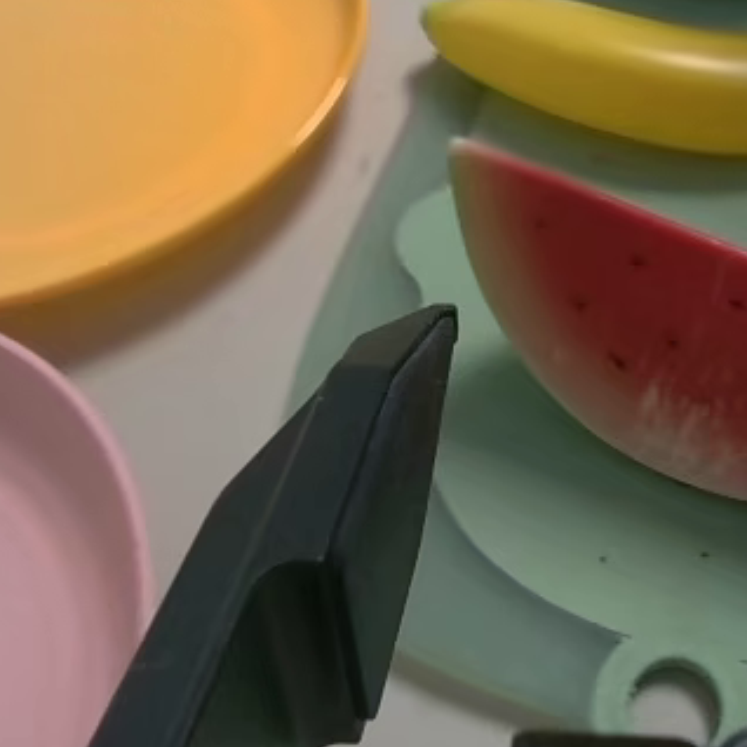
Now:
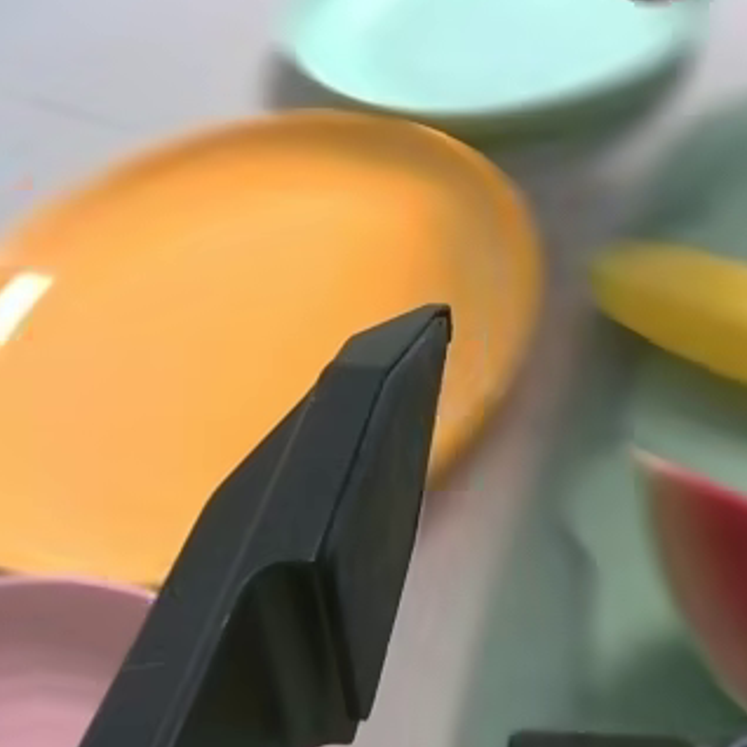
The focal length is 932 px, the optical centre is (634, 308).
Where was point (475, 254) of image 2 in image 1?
[307, 2]
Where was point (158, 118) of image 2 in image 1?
out of view
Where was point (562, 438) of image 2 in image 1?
[395, 176]
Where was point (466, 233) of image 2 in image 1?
out of view
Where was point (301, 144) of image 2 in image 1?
out of view
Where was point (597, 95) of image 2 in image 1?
out of view
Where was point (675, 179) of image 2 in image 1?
out of view
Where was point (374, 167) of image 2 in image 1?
out of view
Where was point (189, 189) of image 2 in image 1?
out of view
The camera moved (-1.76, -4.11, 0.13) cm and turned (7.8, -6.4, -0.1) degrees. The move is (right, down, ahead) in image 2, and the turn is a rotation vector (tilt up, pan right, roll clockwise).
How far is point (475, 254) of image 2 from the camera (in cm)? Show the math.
In image 1: (307, 2)
Lens distortion: small
Without the rotation = (307, 2) rotated by (-7.8, 6.4, 0.1) degrees = (429, 144)
Shift in y = 144 − 254 = -110 px
Pixels from centre = 144 − 308 = -164 px
Depth = (focal length × move down − pixels from centre × move ahead) / shift = (932 × (-4.11) − (-164) × 0.13) / (-110) = (-3830.52 − (-21.32)) / (-110) = -3809.2 / (-110) = 34.6 cm
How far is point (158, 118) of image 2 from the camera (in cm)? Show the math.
In image 1: out of view, so can't triangulate
Estimated depth ≈ 42.4 cm
